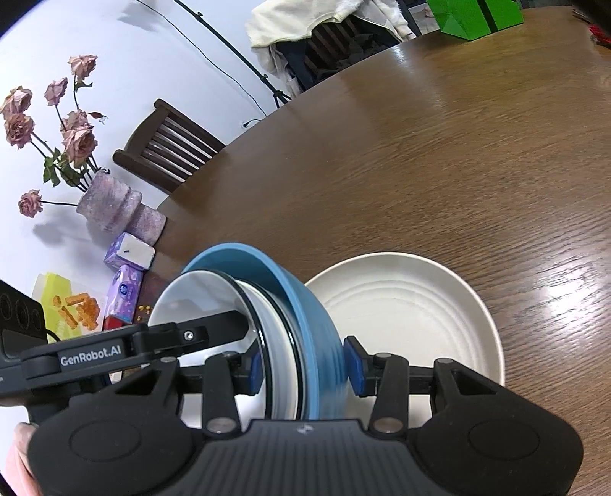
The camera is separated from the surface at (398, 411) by 0.06 m.
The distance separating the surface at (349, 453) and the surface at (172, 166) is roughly 1.09 m.
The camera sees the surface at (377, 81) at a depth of 0.40 m.
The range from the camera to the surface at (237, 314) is 0.15 m.
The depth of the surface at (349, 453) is 0.05 m.
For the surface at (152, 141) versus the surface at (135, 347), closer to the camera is the surface at (135, 347).
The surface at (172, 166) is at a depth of 0.91 m.
